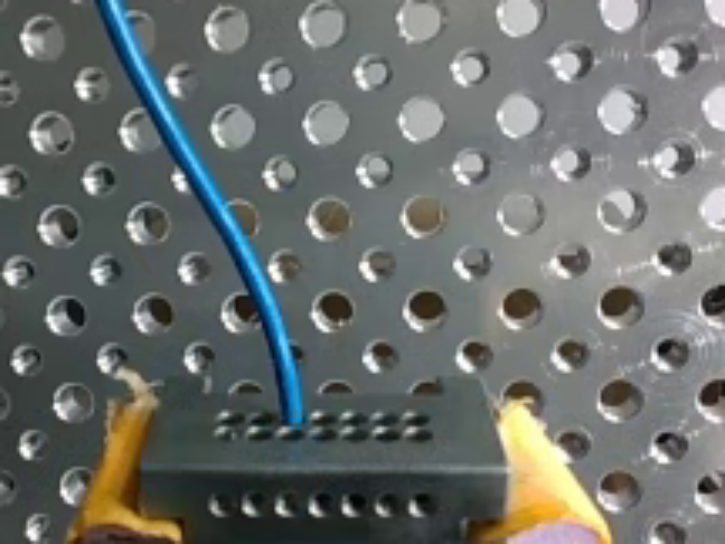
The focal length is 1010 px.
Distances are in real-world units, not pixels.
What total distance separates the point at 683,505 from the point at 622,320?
42 millimetres

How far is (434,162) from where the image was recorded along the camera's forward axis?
21.3 cm

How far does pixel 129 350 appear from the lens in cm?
22.3

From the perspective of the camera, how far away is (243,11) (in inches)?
8.32

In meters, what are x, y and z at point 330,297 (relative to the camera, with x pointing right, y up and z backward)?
(-0.007, -0.006, -0.221)

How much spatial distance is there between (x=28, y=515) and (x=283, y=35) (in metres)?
0.124

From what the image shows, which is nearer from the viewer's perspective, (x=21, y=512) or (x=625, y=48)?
(x=625, y=48)

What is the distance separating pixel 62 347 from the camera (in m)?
0.224

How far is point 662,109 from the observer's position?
20.9cm

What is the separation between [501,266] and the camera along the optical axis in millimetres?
216

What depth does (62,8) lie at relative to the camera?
0.701 feet

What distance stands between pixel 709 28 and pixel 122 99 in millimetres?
121

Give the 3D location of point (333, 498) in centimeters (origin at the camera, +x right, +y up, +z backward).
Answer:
(-0.3, -2.4, -10.7)

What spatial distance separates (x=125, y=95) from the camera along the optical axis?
215 millimetres

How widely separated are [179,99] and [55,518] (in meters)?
0.101
